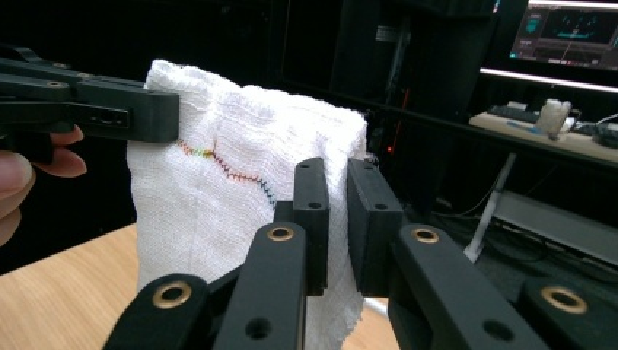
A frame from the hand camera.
Query: Please identify which of the towel near x=233, y=190 and the spot at pixel x=592, y=19 is nearest the camera.
A) the towel near x=233, y=190 B) the spot at pixel x=592, y=19
Result: A
Query: Please identify which of the spot at pixel x=198, y=140 and the spot at pixel x=407, y=99 is nearest the camera.
A) the spot at pixel x=407, y=99 B) the spot at pixel x=198, y=140
Result: B
Query: Please identify which of the spot at pixel x=612, y=152 and the spot at pixel x=446, y=159 is nearest the camera.
A) the spot at pixel x=446, y=159 B) the spot at pixel x=612, y=152
Result: B
Query: Please identify which of the spot at pixel x=222, y=25 and the spot at pixel x=410, y=40 is nearest the camera.
A) the spot at pixel x=410, y=40 B) the spot at pixel x=222, y=25
Result: B
Query: Give me the direct distance from the towel near x=233, y=190 to the spot at pixel x=446, y=159.
A) 0.93 m B) 0.57 m C) 2.48 m D) 1.52 m
Result: D
